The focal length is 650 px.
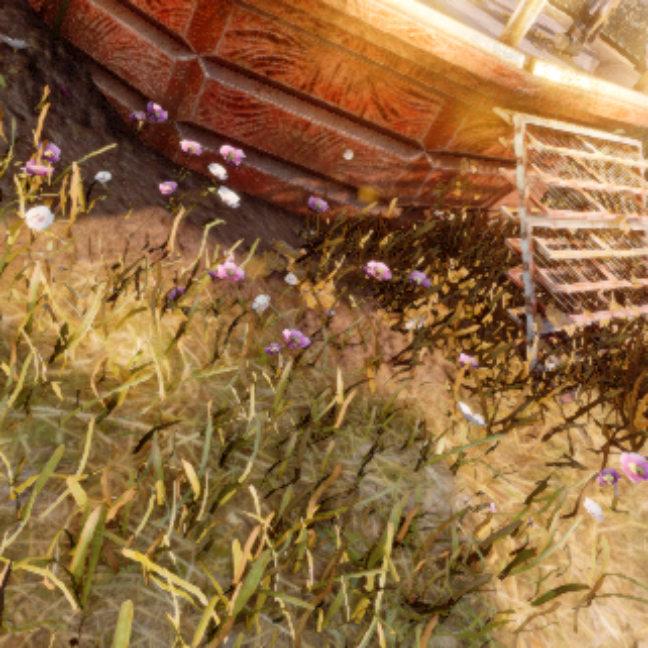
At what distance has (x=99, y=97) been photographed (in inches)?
181

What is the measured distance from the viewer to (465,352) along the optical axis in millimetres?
4320

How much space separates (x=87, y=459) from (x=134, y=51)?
3.06 metres

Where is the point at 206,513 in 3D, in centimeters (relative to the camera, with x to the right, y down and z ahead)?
(-45, 70, 262)

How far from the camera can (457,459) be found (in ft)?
11.3

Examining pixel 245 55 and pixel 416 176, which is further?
pixel 416 176

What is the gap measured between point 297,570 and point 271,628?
260mm

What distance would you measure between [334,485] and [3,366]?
1477 millimetres

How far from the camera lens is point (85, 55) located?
4.57 metres

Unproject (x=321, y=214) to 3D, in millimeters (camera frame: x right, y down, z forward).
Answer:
(-18, -898, 5066)

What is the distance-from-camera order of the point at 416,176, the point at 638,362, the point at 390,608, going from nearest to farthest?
the point at 390,608 < the point at 638,362 < the point at 416,176

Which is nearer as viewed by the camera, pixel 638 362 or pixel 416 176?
pixel 638 362

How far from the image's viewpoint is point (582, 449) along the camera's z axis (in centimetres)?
405

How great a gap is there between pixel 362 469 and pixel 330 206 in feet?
8.36

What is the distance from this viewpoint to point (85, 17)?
4.39 m

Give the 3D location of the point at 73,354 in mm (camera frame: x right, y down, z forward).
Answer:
(-1104, 110, 2890)

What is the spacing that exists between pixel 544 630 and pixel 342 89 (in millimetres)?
3339

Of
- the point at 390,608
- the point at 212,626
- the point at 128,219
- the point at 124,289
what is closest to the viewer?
the point at 212,626

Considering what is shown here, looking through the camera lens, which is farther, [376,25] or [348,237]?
[348,237]

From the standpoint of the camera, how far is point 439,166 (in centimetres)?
492

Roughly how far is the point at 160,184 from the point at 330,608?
2.72 meters

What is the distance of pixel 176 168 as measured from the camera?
4.68 metres

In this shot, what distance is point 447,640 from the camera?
264cm
